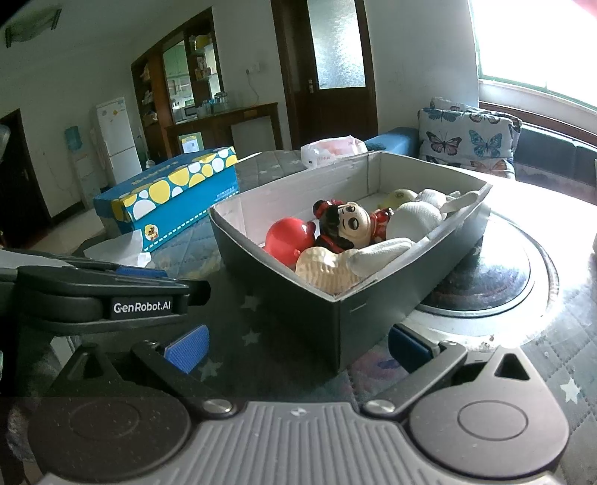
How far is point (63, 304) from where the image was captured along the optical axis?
0.072 m

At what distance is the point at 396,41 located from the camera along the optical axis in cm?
141.8

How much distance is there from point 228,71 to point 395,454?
3.140 meters

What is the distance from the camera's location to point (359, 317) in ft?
0.524

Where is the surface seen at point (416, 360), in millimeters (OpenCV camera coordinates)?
(50, 42, 105)

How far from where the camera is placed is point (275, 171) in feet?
1.992

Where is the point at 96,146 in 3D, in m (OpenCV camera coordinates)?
(-3.064, -1.741, 3.182)

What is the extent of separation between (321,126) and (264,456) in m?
2.640

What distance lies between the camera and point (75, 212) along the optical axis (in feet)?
10.892

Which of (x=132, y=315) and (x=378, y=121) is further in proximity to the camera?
(x=378, y=121)

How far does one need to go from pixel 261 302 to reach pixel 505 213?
0.380 meters

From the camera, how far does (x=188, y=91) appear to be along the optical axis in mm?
3594

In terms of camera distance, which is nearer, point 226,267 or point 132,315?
point 132,315

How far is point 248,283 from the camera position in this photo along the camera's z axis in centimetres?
25.2

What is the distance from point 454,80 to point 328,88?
1.141 metres

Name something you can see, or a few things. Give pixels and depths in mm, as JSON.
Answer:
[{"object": "box", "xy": [373, 298], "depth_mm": 158}]

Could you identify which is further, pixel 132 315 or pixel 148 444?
pixel 132 315

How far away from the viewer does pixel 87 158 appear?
3129mm
